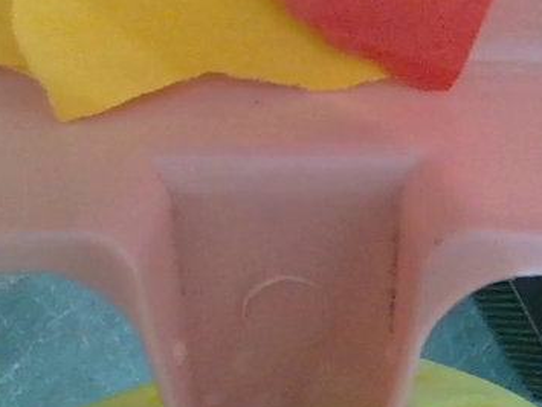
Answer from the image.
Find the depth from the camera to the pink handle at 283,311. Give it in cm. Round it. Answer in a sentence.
I'd say 7 cm.
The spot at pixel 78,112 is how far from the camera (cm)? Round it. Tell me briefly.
Somewhere near 6 cm.
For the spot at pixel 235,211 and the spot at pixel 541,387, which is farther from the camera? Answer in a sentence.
The spot at pixel 541,387 is the more distant one.
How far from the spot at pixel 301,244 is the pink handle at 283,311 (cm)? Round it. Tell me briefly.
~1 cm
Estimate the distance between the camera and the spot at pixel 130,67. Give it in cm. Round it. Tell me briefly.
Close to 7 cm.
